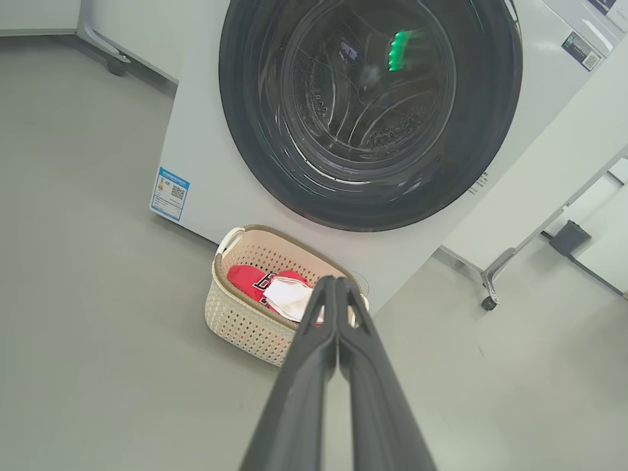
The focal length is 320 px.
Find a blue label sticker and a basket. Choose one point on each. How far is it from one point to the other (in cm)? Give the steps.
Blue label sticker: at (171, 187), depth ≈ 63.4 cm
Basket: at (256, 246), depth ≈ 64.5 cm
Gap across the image ≈ 20.5 cm
Depth gap = 64.5 - 63.4 = 1.1 cm
Straight-line distance = √(gap across the image² + depth gap²) = √(20.5² + 1.1²) = 20.5 cm
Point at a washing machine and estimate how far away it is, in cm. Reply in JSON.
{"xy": [364, 106], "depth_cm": 54.8}
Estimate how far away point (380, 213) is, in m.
0.574
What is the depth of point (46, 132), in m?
0.700
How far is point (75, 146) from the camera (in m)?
0.719
